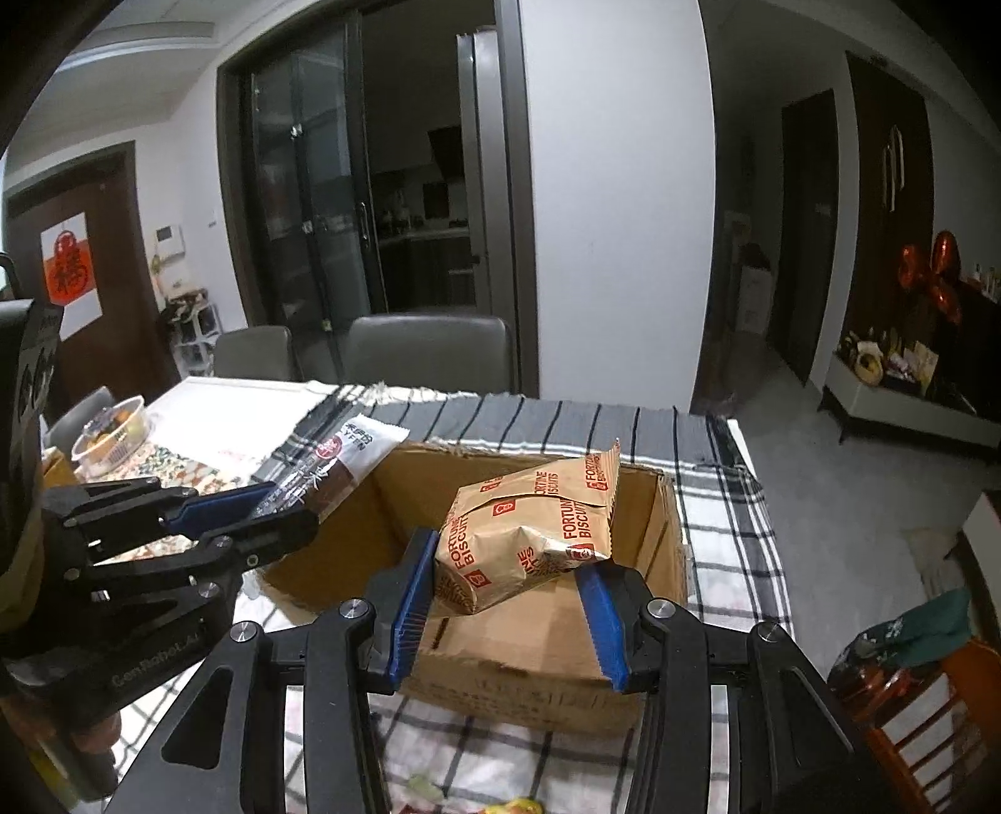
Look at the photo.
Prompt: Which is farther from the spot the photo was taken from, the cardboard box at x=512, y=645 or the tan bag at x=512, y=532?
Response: The cardboard box

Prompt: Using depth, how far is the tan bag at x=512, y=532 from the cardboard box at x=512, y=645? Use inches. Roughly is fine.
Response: Around 10 inches

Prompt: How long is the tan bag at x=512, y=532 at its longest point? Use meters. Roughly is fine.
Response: Around 0.05 meters

